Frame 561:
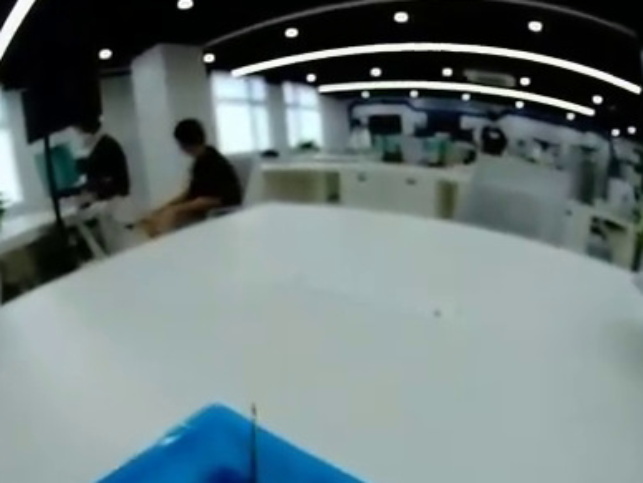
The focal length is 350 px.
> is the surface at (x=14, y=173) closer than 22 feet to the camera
Yes.
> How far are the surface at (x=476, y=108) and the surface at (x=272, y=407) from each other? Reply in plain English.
The straight-line distance between the surface at (x=476, y=108) and the surface at (x=272, y=407) is 18.4 feet.
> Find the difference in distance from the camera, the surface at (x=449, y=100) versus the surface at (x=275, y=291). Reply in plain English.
The surface at (x=449, y=100) is farther from the camera than the surface at (x=275, y=291) by 14.6 feet.
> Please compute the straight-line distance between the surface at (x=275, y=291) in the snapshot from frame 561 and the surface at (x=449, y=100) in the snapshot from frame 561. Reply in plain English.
A straight line from the surface at (x=275, y=291) in the snapshot from frame 561 to the surface at (x=449, y=100) in the snapshot from frame 561 would be 17.9 feet long.
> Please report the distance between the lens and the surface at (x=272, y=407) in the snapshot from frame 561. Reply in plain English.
The depth of the surface at (x=272, y=407) in the snapshot from frame 561 is 0.9 feet.
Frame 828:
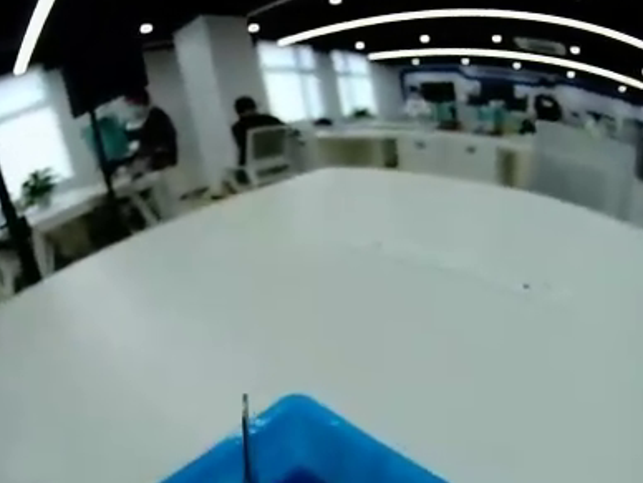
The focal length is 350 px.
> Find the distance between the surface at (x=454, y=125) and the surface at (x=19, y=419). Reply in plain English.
The Euclidean distance from the surface at (x=454, y=125) to the surface at (x=19, y=419) measures 17.5 feet.
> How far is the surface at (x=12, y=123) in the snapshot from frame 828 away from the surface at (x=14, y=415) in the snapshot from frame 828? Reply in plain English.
As the crow flies, the surface at (x=12, y=123) in the snapshot from frame 828 to the surface at (x=14, y=415) in the snapshot from frame 828 is 13.0 feet.
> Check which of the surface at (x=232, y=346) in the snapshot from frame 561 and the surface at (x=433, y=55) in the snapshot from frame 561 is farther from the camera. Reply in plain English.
For the surface at (x=232, y=346) in the snapshot from frame 561 versus the surface at (x=433, y=55) in the snapshot from frame 561, the deeper object is the surface at (x=433, y=55) in the snapshot from frame 561.
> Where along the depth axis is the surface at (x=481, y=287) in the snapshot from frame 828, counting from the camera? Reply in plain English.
From the lens, the surface at (x=481, y=287) in the snapshot from frame 828 is about 1.2 feet away.
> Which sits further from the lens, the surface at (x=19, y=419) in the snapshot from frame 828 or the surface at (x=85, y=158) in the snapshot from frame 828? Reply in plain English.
Of the surface at (x=85, y=158) in the snapshot from frame 828 and the surface at (x=19, y=419) in the snapshot from frame 828, the more distant from the viewpoint is the surface at (x=85, y=158) in the snapshot from frame 828.
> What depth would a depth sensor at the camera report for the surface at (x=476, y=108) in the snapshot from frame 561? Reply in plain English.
From where the picture was taken, the surface at (x=476, y=108) in the snapshot from frame 561 is about 15.6 feet away.
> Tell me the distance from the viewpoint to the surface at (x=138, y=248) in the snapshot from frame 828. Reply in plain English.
From where the picture was taken, the surface at (x=138, y=248) in the snapshot from frame 828 is about 1.9 feet away.
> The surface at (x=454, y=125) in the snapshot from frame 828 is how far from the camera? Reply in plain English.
Seen from the camera, the surface at (x=454, y=125) in the snapshot from frame 828 lies at a depth of 15.3 feet.
